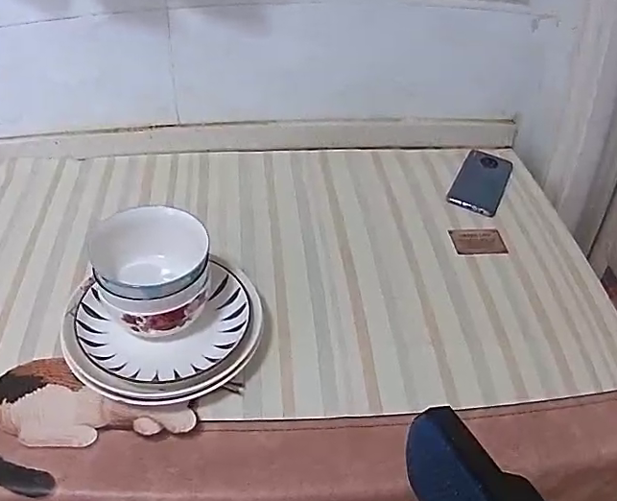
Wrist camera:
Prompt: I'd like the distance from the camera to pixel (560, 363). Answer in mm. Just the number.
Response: 619

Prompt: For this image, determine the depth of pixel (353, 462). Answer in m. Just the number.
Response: 0.518

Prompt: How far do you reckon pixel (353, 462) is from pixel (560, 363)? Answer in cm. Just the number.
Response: 27.1

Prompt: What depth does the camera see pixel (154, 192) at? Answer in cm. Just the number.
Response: 80.7

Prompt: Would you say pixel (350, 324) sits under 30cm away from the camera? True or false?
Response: false

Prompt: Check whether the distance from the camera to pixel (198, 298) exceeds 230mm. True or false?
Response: true

